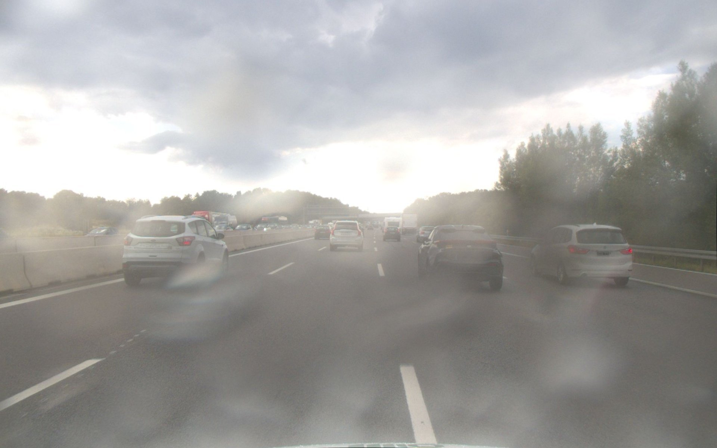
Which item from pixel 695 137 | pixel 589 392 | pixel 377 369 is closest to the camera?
pixel 589 392

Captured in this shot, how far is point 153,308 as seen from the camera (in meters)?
11.0

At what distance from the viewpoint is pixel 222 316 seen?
1009 centimetres

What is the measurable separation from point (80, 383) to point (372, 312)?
5600 millimetres

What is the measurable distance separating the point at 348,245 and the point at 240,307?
74.1ft

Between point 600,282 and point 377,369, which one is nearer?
point 377,369

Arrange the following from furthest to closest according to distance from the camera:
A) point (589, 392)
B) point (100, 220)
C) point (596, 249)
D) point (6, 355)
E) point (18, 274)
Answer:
1. point (596, 249)
2. point (18, 274)
3. point (100, 220)
4. point (6, 355)
5. point (589, 392)

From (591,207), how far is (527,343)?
4653cm

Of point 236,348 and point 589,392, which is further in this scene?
point 236,348

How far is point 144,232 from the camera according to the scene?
12633mm

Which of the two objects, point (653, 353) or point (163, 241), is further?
point (163, 241)

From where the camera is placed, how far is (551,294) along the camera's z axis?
14.0 meters

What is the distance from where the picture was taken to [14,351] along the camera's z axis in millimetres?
7373

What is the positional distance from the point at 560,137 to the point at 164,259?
49.2 metres

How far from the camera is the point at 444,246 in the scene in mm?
13163

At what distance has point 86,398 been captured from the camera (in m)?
5.41

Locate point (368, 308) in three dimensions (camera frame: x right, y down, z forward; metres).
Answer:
(0.08, 1.58, 11.29)

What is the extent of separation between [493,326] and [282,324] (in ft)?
10.8

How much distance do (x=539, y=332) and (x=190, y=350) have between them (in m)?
4.98

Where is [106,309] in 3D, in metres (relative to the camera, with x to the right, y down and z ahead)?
(-5.02, 1.65, 11.74)

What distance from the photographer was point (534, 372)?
21.3 feet

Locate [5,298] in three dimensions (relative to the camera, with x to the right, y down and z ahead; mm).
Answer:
(-6420, 1325, 10787)

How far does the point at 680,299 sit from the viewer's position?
13255 millimetres
